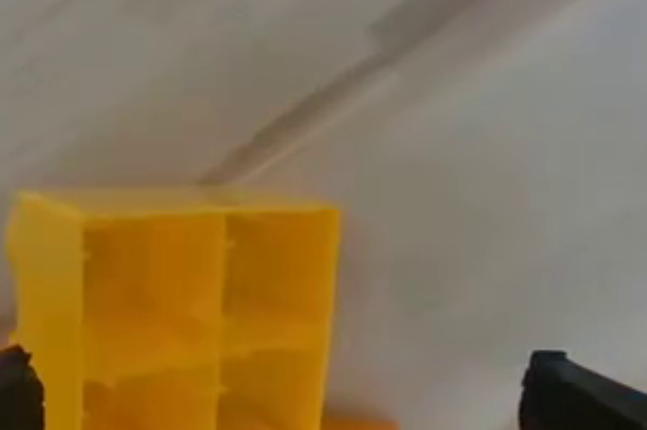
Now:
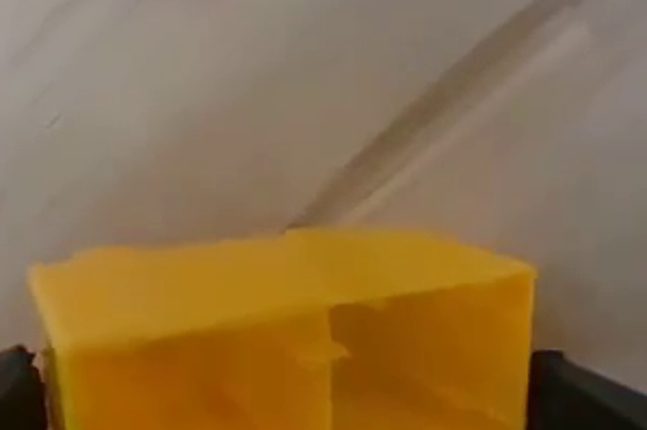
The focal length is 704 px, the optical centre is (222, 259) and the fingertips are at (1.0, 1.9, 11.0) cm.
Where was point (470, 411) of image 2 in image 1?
[297, 299]
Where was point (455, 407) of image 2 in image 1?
[287, 298]
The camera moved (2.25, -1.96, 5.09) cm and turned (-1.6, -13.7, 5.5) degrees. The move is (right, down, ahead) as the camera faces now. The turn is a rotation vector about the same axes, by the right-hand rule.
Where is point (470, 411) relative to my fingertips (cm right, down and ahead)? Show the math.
Same point in image 1: (297, 299)
Lens distortion: small
With the camera's turn undone = (297, 299) rotated by (1.6, 13.7, -5.5) degrees = (478, 265)
Disparity in y = 265 - 411 = -146 px
Pixels from centre = 265 - 259 = 6 px
Depth = (focal length * move down - pixels from centre * move ahead) / disparity = (704 * (-1.96) - 6 * 5.09) / (-146) = (-1379.84 - 30.54) / (-146) = -1410.38 / (-146) = 9.7 cm
Right of the camera = (x - centre x) * depth / focal length = (470 - 222) * 9.7 / 704 = 3.4 cm
Down from the camera = (y - centre y) * depth / focal length = (411 - 259) * 9.7 / 704 = 2.1 cm
Offset = (right, down, depth) - fingertips = (3.4, 2.1, 9.7) - (1.0, 1.9, 11.0) = (2.4, 0.2, -1.3) cm
Between the fingers? maybe
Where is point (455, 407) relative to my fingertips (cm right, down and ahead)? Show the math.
Same point in image 1: (287, 298)
Lens distortion: small
With the camera's turn undone = (287, 298) rotated by (1.6, 13.7, -5.5) degrees = (466, 265)
Disparity in y = 265 - 407 = -142 px
Pixels from centre = 265 - 259 = 6 px
Depth = (focal length * move down - pixels from centre * move ahead) / disparity = (704 * (-1.96) - 6 * 5.09) / (-142) = (-1379.84 - 30.54) / (-142) = -1410.38 / (-142) = 9.9 cm
Right of the camera = (x - centre x) * depth / focal length = (455 - 222) * 9.9 / 704 = 3.3 cm
Down from the camera = (y - centre y) * depth / focal length = (407 - 259) * 9.9 / 704 = 2.1 cm
Offset = (right, down, depth) - fingertips = (3.3, 2.1, 9.9) - (1.0, 1.9, 11.0) = (2.3, 0.2, -1.1) cm
Between the fingers? maybe
